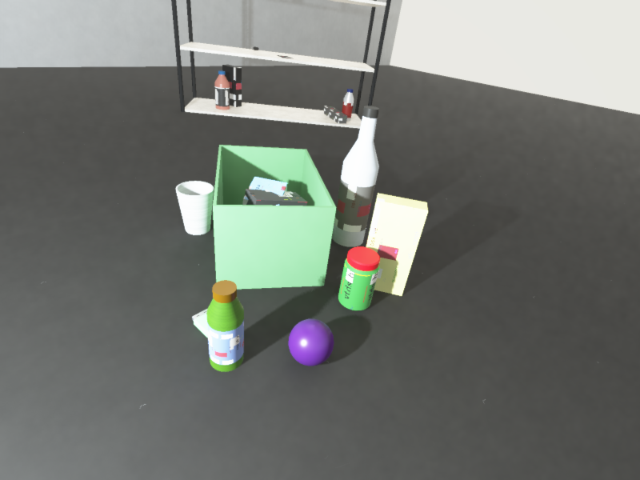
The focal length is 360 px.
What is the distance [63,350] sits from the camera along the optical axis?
0.50 metres

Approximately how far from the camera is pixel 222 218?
22.40 inches

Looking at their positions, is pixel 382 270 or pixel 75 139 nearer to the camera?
pixel 382 270

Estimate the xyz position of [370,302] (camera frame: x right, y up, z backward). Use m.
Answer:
(0.092, -0.113, -0.645)

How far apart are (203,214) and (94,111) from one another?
1105 mm

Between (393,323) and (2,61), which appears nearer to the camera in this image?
(393,323)

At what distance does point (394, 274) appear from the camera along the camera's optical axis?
0.67 metres

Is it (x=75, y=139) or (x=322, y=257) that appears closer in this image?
(x=322, y=257)

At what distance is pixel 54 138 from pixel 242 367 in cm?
114.4

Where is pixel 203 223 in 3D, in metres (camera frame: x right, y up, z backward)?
(-0.254, 0.036, -0.777)

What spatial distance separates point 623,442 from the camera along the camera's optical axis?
48.1cm

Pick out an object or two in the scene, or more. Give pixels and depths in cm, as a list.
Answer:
- jar (358, 278): 59.5 cm
- box (395, 239): 63.1 cm
- bottle (357, 185): 73.9 cm

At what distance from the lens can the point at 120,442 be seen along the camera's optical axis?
0.41 m

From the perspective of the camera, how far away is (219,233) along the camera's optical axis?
58.2cm

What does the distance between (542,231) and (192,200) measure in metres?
0.94

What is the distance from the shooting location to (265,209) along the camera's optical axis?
575mm

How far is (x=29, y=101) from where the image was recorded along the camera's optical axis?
1498 millimetres

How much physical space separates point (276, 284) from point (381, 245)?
0.21 meters
